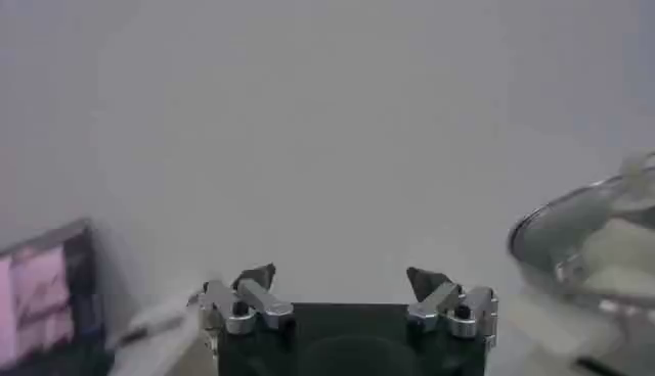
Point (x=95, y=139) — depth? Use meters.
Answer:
0.485 meters
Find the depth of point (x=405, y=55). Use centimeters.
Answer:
43.2 centimeters
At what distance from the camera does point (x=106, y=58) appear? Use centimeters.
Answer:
46.3 centimeters
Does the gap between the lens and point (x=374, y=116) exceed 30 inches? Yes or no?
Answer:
No
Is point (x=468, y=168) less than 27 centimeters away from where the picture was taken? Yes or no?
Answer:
No
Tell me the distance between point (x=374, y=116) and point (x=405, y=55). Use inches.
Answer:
3.4 inches
